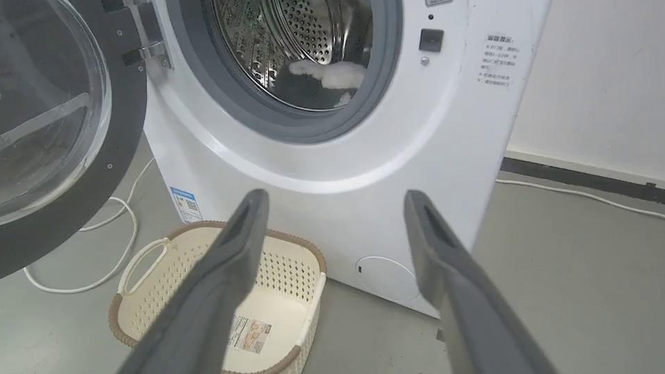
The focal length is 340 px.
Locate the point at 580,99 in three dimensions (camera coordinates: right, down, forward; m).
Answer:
(0.567, -0.201, 0.773)

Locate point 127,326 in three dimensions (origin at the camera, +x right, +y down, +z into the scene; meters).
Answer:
(-0.303, 0.206, 0.495)

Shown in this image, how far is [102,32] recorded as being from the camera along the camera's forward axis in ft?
1.434

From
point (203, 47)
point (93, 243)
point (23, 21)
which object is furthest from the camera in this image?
point (93, 243)

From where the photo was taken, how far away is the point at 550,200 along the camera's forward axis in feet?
2.835

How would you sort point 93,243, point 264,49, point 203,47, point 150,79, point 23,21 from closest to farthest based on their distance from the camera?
point 23,21 → point 203,47 → point 150,79 → point 264,49 → point 93,243

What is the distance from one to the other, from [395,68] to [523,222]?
60.6 centimetres

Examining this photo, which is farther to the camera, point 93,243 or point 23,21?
point 93,243

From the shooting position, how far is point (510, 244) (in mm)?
763

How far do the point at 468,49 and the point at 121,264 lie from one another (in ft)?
2.611

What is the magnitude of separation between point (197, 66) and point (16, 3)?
223 mm

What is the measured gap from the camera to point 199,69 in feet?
1.681

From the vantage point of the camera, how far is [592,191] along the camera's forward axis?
0.871 meters

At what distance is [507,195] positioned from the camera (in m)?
0.888

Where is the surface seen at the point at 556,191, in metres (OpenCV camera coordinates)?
(0.581, 0.011, 0.886)

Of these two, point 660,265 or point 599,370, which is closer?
point 599,370

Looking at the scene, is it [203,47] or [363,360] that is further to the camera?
[363,360]

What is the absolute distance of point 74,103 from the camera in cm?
37.9

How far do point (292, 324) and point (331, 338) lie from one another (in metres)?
0.074

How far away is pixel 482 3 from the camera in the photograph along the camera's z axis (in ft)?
0.983

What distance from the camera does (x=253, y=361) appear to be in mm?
568

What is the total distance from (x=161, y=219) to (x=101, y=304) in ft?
0.810

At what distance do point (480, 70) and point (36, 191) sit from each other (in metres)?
0.494
